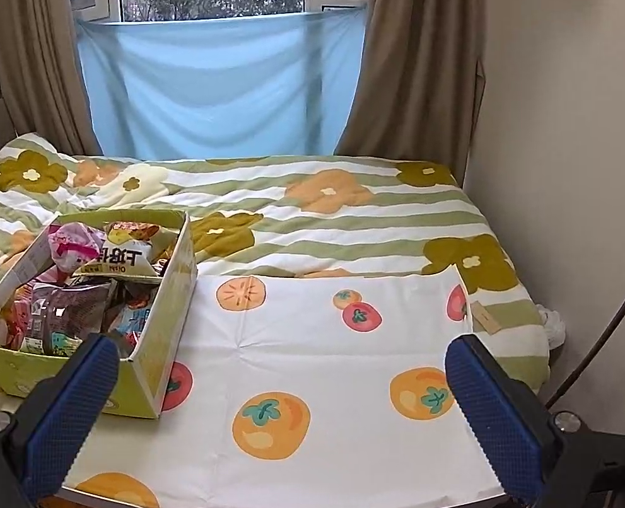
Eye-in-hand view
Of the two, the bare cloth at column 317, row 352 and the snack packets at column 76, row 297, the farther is the bare cloth.
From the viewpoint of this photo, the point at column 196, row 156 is one hundred seventy-two centimetres away.
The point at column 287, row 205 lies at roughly one hundred twenty-one centimetres from the camera.
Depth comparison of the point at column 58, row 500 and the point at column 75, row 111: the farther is the point at column 75, row 111.
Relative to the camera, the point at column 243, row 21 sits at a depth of one hundred thirty-nine centimetres.
